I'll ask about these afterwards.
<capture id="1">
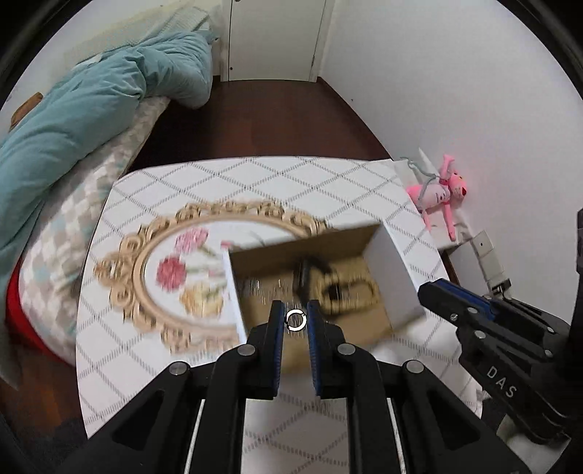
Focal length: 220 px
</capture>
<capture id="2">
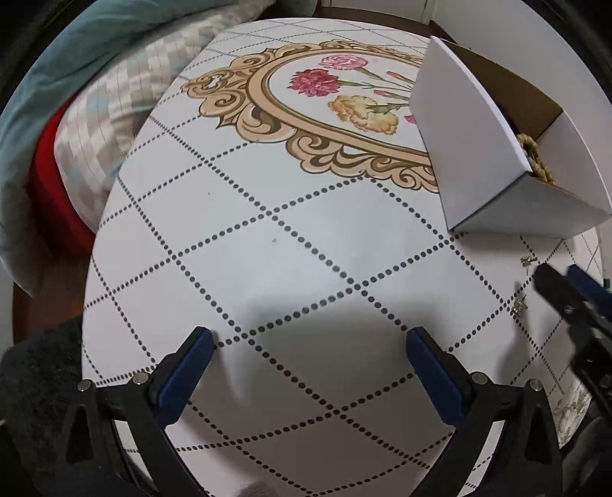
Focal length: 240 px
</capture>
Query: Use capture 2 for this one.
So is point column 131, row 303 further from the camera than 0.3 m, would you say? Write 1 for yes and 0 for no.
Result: 0
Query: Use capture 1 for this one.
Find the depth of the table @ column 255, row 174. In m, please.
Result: From the lens, the table @ column 255, row 174 is about 0.349 m away.
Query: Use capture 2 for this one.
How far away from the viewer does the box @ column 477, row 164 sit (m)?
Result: The camera depth at the box @ column 477, row 164 is 0.084 m.
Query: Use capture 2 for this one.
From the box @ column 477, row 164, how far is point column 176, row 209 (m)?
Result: distance from the box @ column 477, row 164 to point column 176, row 209 is roughly 0.173 m
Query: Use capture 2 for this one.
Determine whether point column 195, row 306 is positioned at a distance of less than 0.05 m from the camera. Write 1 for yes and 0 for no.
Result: 0
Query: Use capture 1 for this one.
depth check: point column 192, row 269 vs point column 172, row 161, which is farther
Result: Measured from the camera, the farther of point column 192, row 269 and point column 172, row 161 is point column 172, row 161.
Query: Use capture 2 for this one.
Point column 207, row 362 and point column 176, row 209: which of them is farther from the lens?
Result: Between point column 176, row 209 and point column 207, row 362, the one that lies farther from the camera is point column 176, row 209.
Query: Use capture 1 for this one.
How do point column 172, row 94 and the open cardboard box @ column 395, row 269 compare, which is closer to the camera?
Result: Of the two, point column 172, row 94 and the open cardboard box @ column 395, row 269, the one nearest the camera is the open cardboard box @ column 395, row 269.
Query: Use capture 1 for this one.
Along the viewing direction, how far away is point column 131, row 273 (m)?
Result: The photo places point column 131, row 273 at a depth of 0.236 m.
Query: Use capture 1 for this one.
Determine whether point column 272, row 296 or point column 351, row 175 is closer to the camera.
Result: When point column 272, row 296 and point column 351, row 175 are compared by distance to the camera, the closer is point column 272, row 296.
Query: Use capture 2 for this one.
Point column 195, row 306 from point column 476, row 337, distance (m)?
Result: The distance separating point column 195, row 306 and point column 476, row 337 is roughly 0.165 m.
